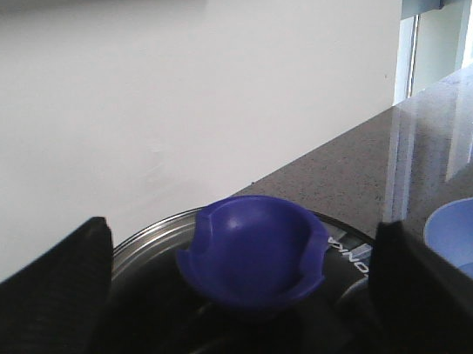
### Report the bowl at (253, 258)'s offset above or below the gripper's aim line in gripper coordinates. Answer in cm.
3.8 down

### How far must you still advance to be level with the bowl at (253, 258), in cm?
4.5

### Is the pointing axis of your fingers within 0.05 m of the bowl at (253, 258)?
yes

